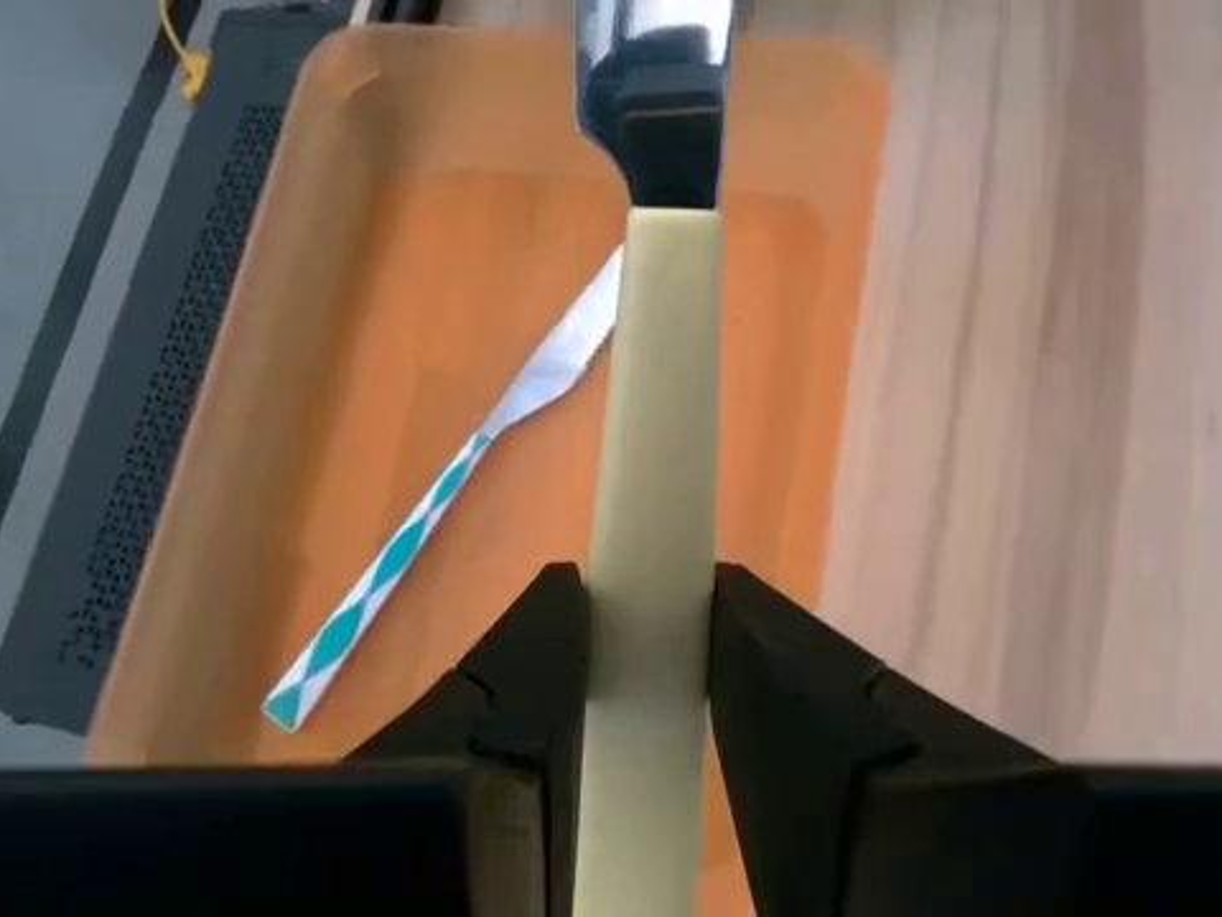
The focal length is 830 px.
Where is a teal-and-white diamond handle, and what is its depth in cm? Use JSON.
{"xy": [301, 686], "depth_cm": 27.3}
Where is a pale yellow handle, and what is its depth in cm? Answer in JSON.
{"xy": [658, 459], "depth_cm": 9.6}
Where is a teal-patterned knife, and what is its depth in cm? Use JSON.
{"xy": [561, 357], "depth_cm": 29.6}
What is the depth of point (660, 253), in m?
0.093
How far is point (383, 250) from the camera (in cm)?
32.0
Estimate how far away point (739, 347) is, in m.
0.289
